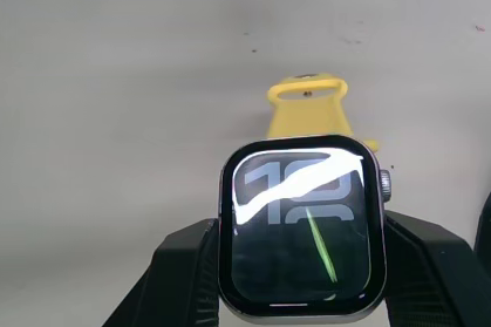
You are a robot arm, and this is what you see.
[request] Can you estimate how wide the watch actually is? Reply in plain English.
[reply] In reality, the watch is 3.3 cm wide.
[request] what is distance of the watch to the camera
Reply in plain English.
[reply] Along the camera's viewing axis, the watch is 9.6 cm out.
